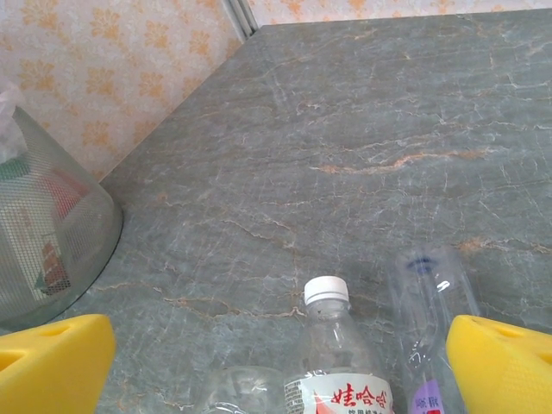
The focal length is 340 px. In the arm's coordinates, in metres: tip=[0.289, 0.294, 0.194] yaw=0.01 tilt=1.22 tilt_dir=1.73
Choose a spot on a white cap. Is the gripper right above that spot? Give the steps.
White cap: pixel (323, 286)
Where the gripper would land: (367, 410)
Gap right in the picture ≈ -0.019 m
Gap up in the picture ≈ 0.081 m
Picture right, in the arm's axes = (cos(yaw), sin(yaw)) = (cos(0.01), sin(0.01)) = (1.000, 0.010)
Picture up, in the arm's axes = (-sin(yaw), cos(yaw)) = (-0.010, 1.000)
Move = gap right * picture right + gap up * picture up = -0.019 * (1.000, 0.010) + 0.081 * (-0.010, 1.000) = (-0.020, 0.081) m
Target = tip + move = (0.289, 0.294) + (-0.020, 0.081) = (0.269, 0.375) m
Distance to move = sqrt((-0.020)^2 + 0.081^2) = 0.083 m
Lined up (within 0.02 m)? 0.083 >= 0.02, so no
